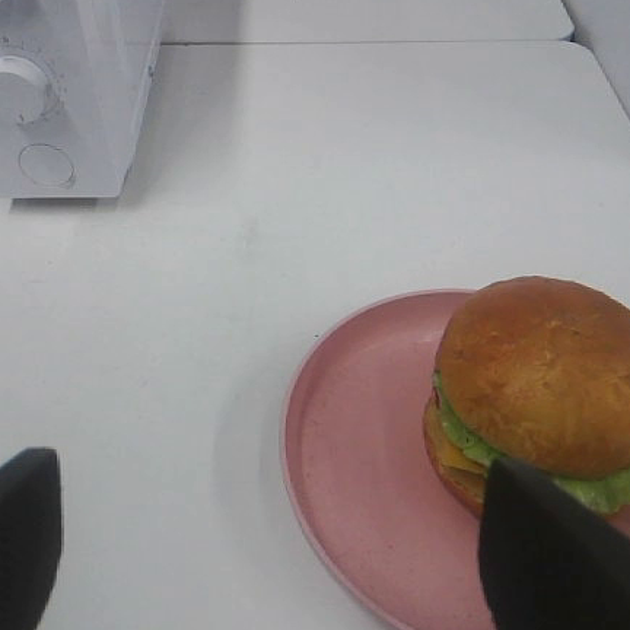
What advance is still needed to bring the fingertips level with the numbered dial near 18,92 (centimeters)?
I'd say 35.2 cm.
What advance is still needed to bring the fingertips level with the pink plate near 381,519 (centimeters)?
I'd say 20.2 cm.
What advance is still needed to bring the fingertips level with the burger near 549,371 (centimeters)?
I'd say 17.8 cm.
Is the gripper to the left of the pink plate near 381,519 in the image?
Yes
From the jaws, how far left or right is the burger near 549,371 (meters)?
That's 0.118 m right.
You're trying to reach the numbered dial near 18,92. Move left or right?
For the numbered dial near 18,92, it's left.
